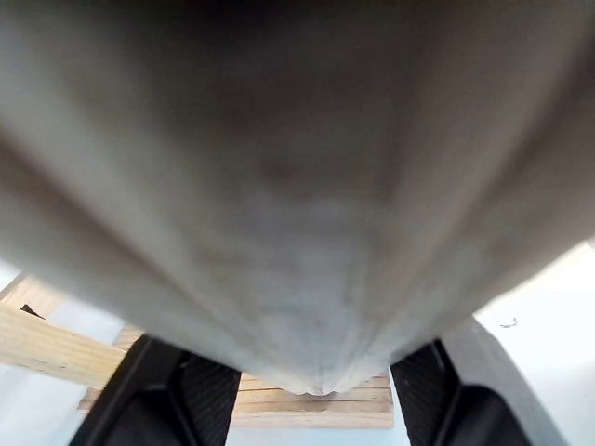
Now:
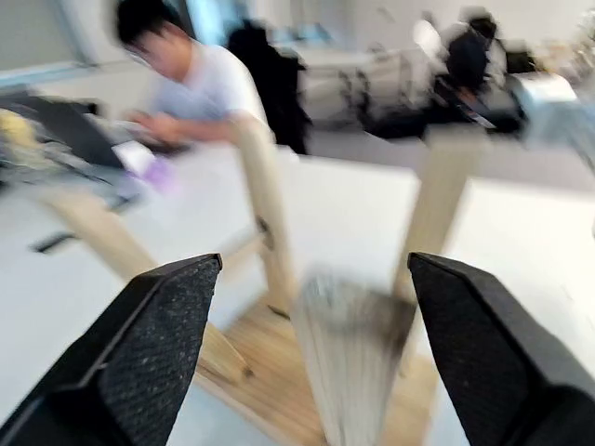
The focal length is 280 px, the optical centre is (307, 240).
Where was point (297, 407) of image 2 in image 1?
hidden
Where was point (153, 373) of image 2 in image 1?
on the gripper
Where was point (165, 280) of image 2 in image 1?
on the gripper
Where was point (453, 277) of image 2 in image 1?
on the gripper
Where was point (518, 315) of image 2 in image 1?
on the gripper
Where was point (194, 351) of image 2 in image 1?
on the gripper
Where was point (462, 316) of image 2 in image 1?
on the gripper
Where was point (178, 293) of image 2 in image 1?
on the gripper
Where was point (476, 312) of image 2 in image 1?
on the gripper
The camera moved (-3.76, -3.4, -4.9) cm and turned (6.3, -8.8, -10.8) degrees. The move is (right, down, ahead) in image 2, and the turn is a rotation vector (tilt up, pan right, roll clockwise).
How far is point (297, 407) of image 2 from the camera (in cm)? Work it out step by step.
Match in image 1: hidden, so can't triangulate
Estimated depth ≈ 26.3 cm
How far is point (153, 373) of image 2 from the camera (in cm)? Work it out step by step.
Match in image 1: it moves with the camera, so can't triangulate
Estimated depth ≈ 6.2 cm
